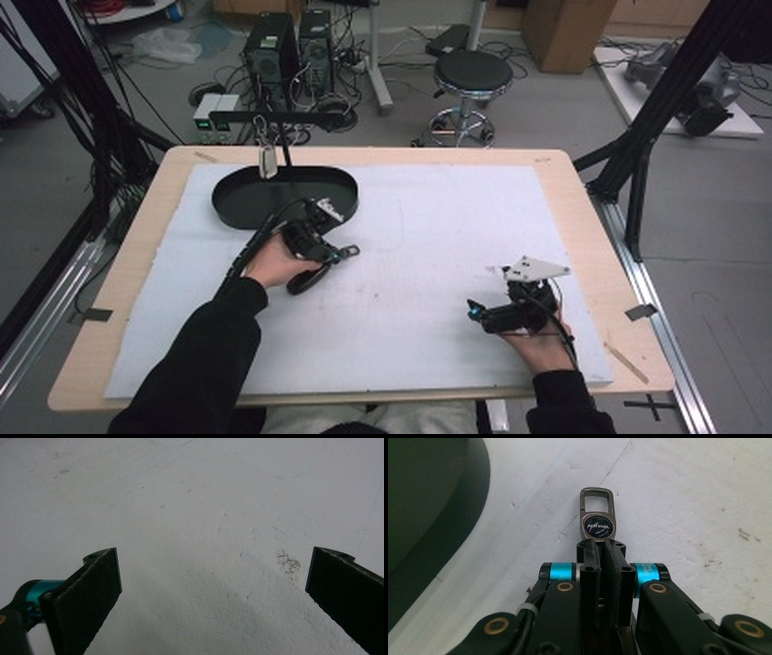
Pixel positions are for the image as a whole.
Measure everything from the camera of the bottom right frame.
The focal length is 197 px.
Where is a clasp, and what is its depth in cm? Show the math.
Location: (596, 518)
Opposite edges: (580, 514), (613, 514)
Size in pixels = 613 − 580 = 33 px
Real size ≈ 1.7 cm
Distance from the camera = focal length × real size ÷ size in pixels = 197 × 1.7 ÷ 33 = 10.1 cm
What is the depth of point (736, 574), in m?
0.127
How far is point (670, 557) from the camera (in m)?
0.127
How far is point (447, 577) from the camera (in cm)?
12.0
